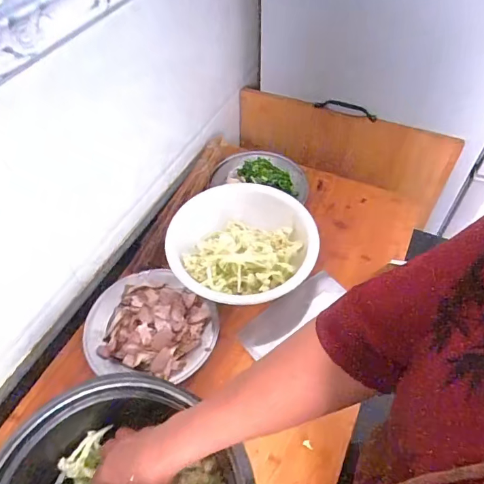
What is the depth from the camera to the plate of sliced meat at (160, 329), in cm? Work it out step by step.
Edge pixels: (83, 326), (219, 326)
Actual span parallel to the image plane ≈ 21.7 cm
Span in pixels = 219 − 83 = 136 px
Focal length ≈ 410 px
Distance from the camera = focal length × actual span / span in pixels = 410 × 21.7 / 136 = 65.4 cm
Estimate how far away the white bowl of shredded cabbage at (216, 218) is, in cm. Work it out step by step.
Edge pixels: (164, 243), (320, 243)
Actual span parallel to the image plane ≈ 26.7 cm
Span in pixels = 320 − 164 = 156 px
Distance from the camera = focal length × actual span / span in pixels = 410 × 26.7 / 156 = 70.2 cm
